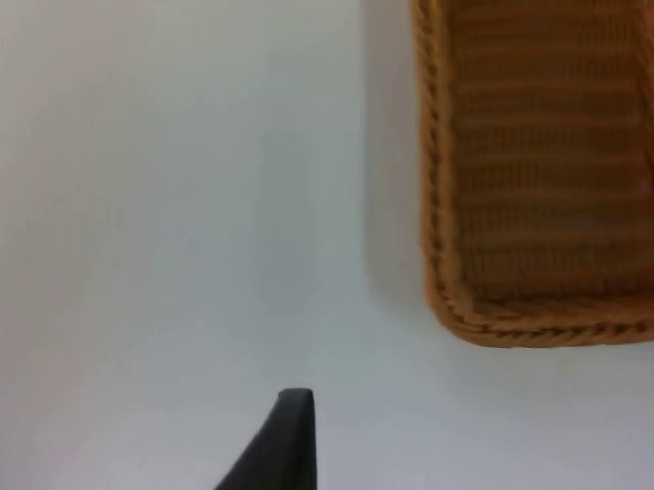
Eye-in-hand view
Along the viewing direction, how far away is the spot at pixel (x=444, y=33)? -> About 35.2 centimetres.
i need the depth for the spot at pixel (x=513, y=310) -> About 33.5 centimetres.
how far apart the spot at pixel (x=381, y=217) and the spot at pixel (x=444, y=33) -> About 11.1 centimetres.
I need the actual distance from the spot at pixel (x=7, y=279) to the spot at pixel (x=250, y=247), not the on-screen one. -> About 13.7 centimetres.
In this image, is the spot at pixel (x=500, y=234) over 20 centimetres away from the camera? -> Yep.
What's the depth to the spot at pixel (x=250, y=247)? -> About 37.3 centimetres.
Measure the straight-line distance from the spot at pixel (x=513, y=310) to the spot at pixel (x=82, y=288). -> About 24.1 centimetres.
